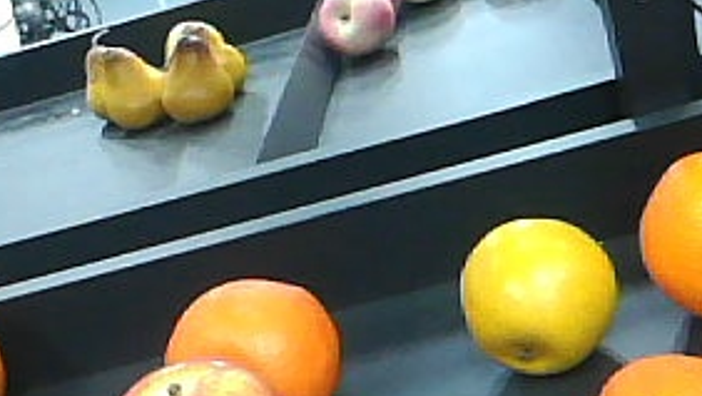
Prompt: is the lemon more than 14 cm across
1. Yes
2. No
Response: 2. No

Prompt: hey, quick one: which side does the lemon need to scoot toward to be centred horizontally in the picture?
1. left
2. right
Response: 1. left

